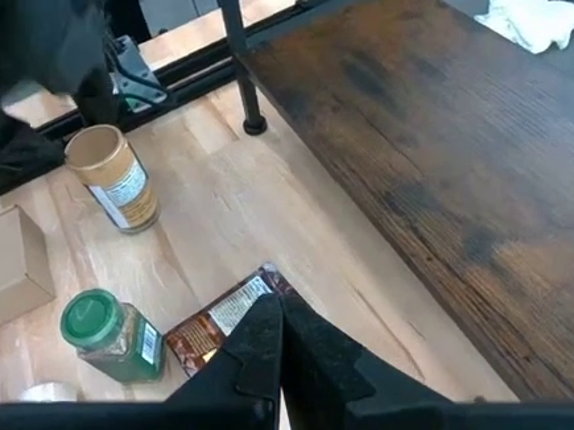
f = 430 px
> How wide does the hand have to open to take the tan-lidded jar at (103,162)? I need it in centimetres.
Close to 5.6 centimetres.
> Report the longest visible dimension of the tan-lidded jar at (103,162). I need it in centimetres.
It's 12.1 centimetres long.
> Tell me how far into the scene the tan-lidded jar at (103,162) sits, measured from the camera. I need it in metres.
It's about 0.390 metres away.
